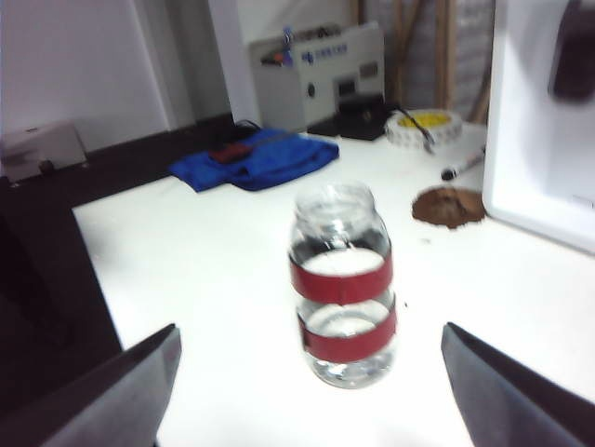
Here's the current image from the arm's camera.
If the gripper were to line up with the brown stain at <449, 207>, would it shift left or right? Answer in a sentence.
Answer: For alignment with the brown stain at <449, 207>, the direction of travel is right.
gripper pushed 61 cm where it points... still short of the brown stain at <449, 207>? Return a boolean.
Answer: false
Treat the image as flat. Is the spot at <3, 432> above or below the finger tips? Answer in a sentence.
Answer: The spot at <3, 432> appears below the finger tips in the image.
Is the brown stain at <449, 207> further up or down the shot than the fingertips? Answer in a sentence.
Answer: The brown stain at <449, 207> is further up in the shot.
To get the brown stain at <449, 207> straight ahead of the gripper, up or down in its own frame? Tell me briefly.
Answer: Move down.
